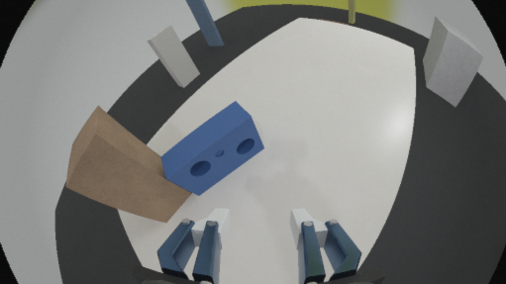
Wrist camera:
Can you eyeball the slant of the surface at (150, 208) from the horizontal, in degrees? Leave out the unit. 90
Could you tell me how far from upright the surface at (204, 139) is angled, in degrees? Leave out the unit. 90
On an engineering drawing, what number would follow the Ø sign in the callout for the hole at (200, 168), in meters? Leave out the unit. 0.032
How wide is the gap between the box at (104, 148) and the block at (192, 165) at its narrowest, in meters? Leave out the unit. 0.009
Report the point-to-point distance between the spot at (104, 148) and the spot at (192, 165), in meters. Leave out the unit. 0.119
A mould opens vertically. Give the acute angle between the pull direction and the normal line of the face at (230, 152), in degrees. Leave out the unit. 90
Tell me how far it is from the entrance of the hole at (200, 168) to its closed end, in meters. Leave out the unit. 0.025
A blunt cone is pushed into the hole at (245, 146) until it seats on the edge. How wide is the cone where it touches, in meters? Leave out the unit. 0.032
